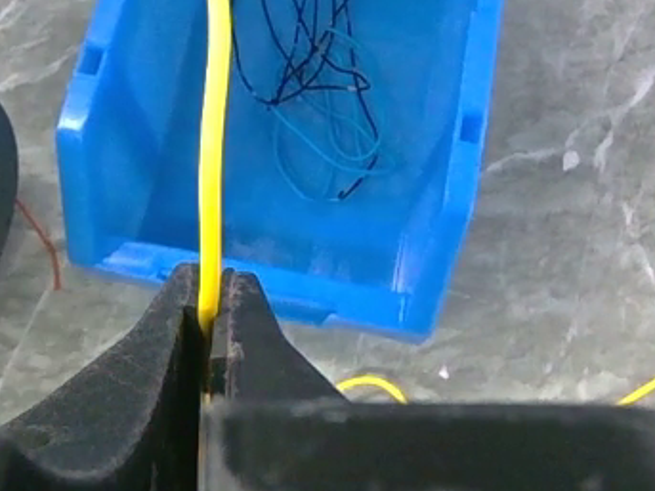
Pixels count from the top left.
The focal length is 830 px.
Give the 3D distance separating the spot at <501, 165> and the spot at <424, 205>. (Unit: m) Answer: 0.096
I need the actual distance from the spot at <463, 356> to the spot at <612, 54>, not the on-screen one. (Unit: m) Answer: 0.176
what depth is the spot at <612, 54> at
(Unit: m) Answer: 0.433
Please tell me the depth of the spot at <199, 41> as seen from the camera. (Unit: m) Answer: 0.418
Tell me how far into the scene the spot at <610, 342> sits, measured from the camera. (Unit: m) Answer: 0.397
